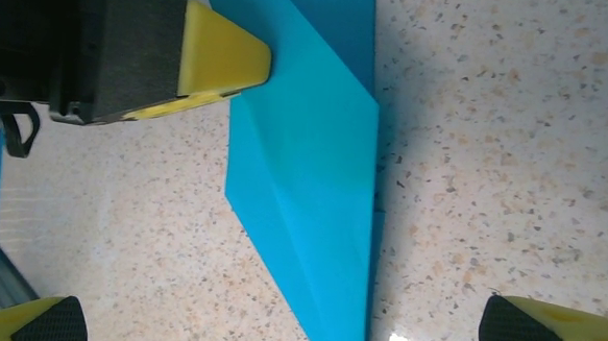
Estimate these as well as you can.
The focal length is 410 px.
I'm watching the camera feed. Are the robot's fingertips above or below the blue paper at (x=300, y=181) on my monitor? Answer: below
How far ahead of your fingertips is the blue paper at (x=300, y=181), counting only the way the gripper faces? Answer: approximately 8.9 cm
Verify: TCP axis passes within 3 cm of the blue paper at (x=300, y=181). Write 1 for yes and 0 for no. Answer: 1
